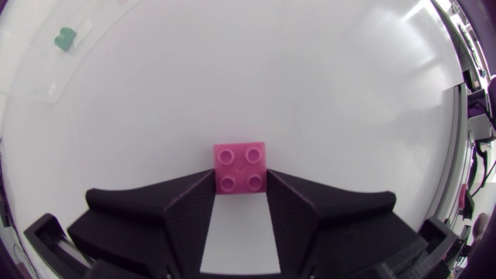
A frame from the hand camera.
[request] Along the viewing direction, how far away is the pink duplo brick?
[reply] I'd say 10.3 centimeters.
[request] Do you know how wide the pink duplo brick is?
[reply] Something like 3.0 centimeters.
